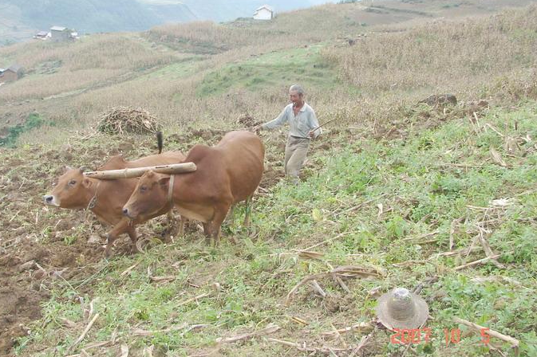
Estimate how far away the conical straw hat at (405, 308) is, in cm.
385.5
